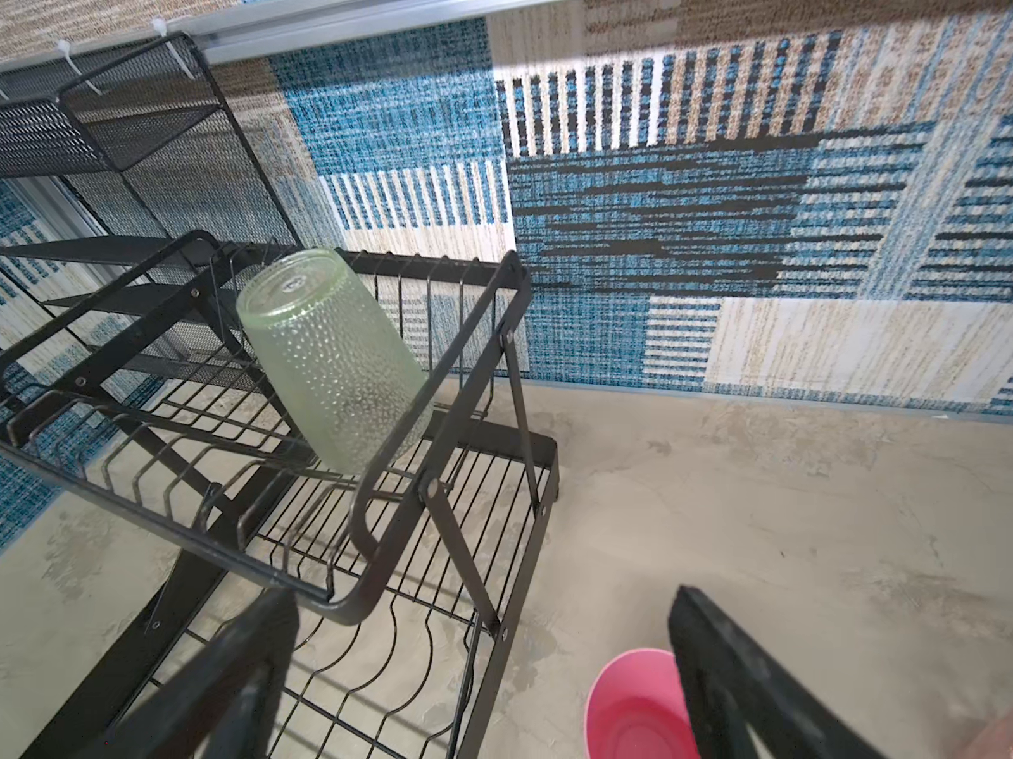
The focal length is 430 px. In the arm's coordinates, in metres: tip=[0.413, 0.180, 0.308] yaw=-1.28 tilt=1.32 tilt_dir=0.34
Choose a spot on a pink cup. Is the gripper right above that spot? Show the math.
Pink cup: at (638, 703)
Going straight down, the gripper lands: below the image
Error right in the image ≈ 0.063 m
Error up in the image ≈ 0.044 m
Image right, in the arm's axes = (cos(yaw), sin(yaw)) = (cos(-1.28), sin(-1.28)) = (0.287, -0.958)
Image up, in the arm's axes = (-sin(yaw), cos(yaw)) = (0.958, 0.287)
Move = error right · image right + error up · image up = 0.063 · (0.287, -0.958) + 0.044 · (0.958, 0.287) = (0.060, -0.048) m
Target = tip + move = (0.413, 0.180) + (0.060, -0.048) = (0.473, 0.132) m
Distance to move = √(0.060² + (-0.048)²) = 0.077 m
Lined up (within 0.02 m)? 0.077 ≥ 0.02, so no
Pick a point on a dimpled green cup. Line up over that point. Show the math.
Dimpled green cup: at (336, 368)
Going straight down, the gripper lands: below the image
Error right in the image ≈ -0.072 m
Error up in the image ≈ 0.118 m
Image right, in the arm's axes = (cos(yaw), sin(yaw)) = (cos(-1.28), sin(-1.28)) = (0.287, -0.958)
Image up, in the arm's axes = (-sin(yaw), cos(yaw)) = (0.958, 0.287)
Move = error right · image right + error up · image up = -0.072 · (0.287, -0.958) + 0.118 · (0.958, 0.287) = (0.092, 0.103) m
Target = tip + move = (0.413, 0.180) + (0.092, 0.103) = (0.505, 0.283) m
Distance to move = √(0.092² + 0.103²) = 0.138 m
Lined up before the move (within 0.02 m)? 0.138 ≥ 0.02, so no
